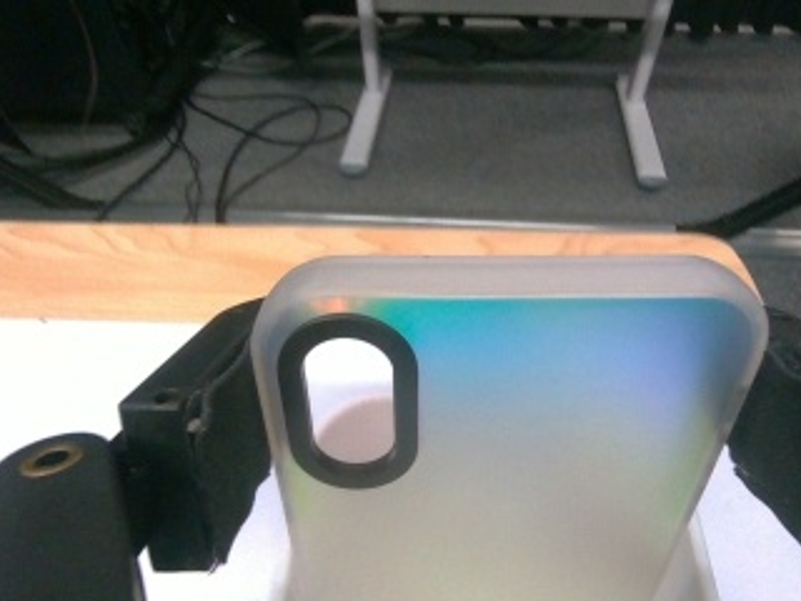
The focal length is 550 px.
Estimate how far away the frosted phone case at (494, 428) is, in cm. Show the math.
True size ≈ 6.5 cm
Endpoints: (266, 428), (732, 428)
Apparent size = 732 - 266 = 466 px
Distance = focal length × true size / apparent size = 550 × 6.5 / 466 = 7.7 cm
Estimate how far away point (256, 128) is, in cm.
152.2
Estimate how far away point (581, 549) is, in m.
0.09
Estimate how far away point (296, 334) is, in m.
0.07
